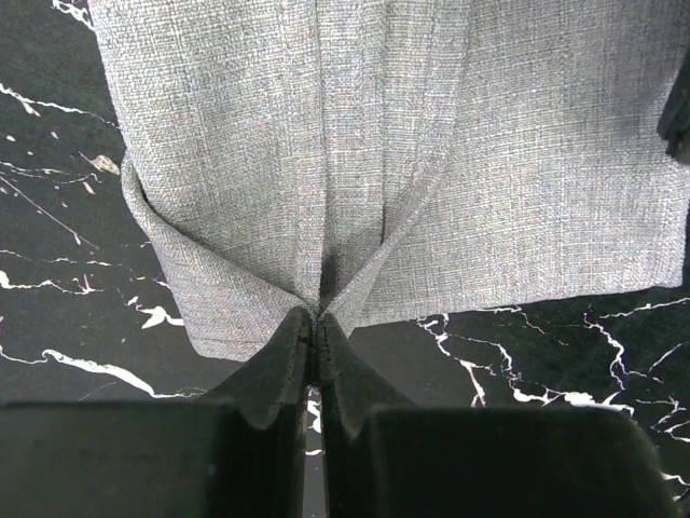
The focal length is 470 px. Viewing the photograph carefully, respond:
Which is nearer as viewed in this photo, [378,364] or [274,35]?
[274,35]

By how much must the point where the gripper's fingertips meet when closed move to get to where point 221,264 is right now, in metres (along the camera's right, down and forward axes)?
(-0.031, -0.017, 0.004)

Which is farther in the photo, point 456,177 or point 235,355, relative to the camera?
point 235,355

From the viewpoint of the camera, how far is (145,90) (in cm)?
12.8

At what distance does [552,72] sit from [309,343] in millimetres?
105

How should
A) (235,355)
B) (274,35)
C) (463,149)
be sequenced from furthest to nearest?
(235,355) > (463,149) > (274,35)

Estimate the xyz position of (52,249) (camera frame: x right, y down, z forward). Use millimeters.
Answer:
(-108, -3, 166)

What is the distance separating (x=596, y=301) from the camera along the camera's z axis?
0.610 ft

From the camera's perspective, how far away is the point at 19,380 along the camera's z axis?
0.638 ft

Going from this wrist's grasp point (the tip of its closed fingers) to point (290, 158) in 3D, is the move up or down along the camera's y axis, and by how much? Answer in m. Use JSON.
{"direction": "up", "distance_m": 0.050}

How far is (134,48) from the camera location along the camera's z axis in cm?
12.4

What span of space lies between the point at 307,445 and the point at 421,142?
0.149 metres

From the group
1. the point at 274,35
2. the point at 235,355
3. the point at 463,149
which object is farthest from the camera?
the point at 235,355

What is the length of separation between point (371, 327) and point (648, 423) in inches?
5.60

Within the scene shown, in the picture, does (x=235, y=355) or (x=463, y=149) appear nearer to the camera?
(x=463, y=149)

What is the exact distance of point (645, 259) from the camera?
15.7 cm

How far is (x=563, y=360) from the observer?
20.0 centimetres

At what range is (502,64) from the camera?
138 mm

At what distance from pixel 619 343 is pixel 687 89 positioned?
0.412ft

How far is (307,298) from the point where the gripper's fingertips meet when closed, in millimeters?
13

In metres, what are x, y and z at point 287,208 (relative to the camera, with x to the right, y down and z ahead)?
(-0.019, -0.016, 0.150)

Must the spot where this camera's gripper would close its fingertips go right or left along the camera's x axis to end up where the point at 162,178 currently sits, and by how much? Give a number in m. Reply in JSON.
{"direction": "left", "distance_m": 0.045}

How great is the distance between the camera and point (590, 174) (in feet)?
0.495

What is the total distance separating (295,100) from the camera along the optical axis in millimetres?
135

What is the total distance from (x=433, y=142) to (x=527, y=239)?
4.7cm

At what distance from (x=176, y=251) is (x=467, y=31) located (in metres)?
0.110

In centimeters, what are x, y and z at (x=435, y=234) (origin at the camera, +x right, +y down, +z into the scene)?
(3.0, -0.8, 15.8)
